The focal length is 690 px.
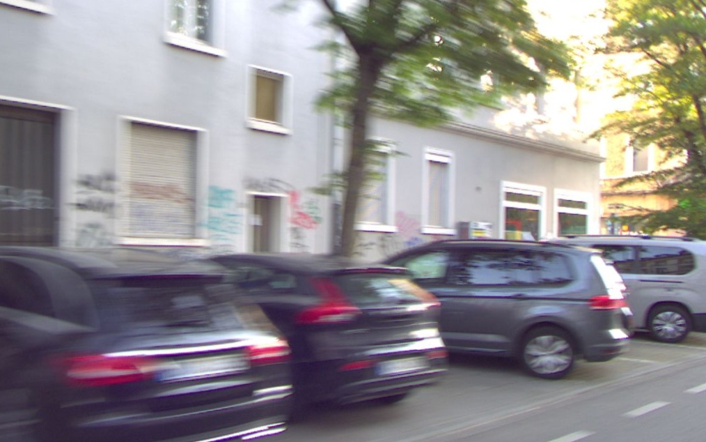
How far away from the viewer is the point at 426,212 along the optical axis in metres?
18.0

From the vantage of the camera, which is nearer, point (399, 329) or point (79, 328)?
point (79, 328)

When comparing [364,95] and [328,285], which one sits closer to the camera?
[328,285]

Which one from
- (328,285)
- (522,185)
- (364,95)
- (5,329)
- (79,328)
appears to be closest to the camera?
(79,328)

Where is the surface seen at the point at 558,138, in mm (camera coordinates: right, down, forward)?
(6335, -2490, 23621)

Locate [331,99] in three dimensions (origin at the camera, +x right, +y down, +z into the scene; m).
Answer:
(-0.36, -1.80, 10.86)

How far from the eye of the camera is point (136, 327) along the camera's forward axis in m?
4.00

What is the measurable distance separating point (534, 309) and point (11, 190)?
7572mm

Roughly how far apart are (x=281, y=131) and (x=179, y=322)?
10.3 m

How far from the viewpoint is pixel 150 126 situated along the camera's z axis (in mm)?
11874

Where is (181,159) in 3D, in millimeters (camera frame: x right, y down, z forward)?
(-3139, -1088, 12360)

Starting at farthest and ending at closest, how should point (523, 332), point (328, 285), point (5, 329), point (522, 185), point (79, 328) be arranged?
1. point (522, 185)
2. point (523, 332)
3. point (328, 285)
4. point (5, 329)
5. point (79, 328)

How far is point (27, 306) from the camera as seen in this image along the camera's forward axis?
4.33 metres

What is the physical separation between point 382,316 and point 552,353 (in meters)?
3.77

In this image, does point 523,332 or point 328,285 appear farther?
point 523,332

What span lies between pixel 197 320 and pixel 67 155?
7.40 m

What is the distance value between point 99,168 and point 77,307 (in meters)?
7.44

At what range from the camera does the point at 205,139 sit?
12619 mm

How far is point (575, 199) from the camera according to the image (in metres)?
26.0

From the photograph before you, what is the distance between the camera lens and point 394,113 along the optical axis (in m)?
9.14

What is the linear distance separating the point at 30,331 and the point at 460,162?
52.8 feet

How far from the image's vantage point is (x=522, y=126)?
2189 centimetres

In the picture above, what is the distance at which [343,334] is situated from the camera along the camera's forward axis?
5.79 metres
